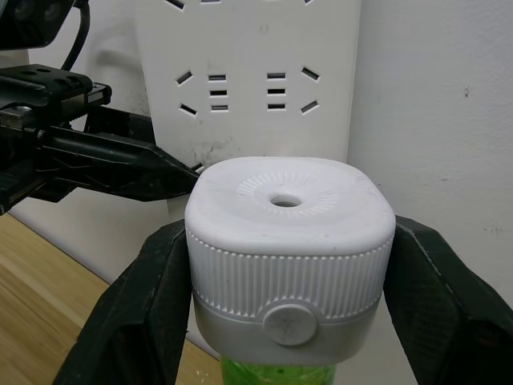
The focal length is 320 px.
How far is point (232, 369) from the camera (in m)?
0.094
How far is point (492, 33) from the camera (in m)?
0.119
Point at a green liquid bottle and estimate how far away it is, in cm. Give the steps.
Pixel: (237, 373)
Opposite edges: (222, 371), (334, 371)
Apparent span = 334 - 222 = 112 px
Actual span ≈ 3.5 cm
Distance from the camera = focal length * actual span / apparent span = 320 * 3.5 / 112 = 10.0 cm
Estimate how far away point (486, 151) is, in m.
0.136
